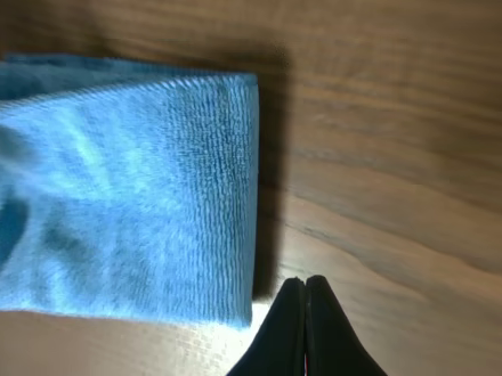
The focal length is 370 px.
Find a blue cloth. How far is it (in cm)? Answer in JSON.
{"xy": [106, 142], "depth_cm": 15.3}
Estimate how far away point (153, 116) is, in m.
0.144
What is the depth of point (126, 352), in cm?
20.7
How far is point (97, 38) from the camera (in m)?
0.196
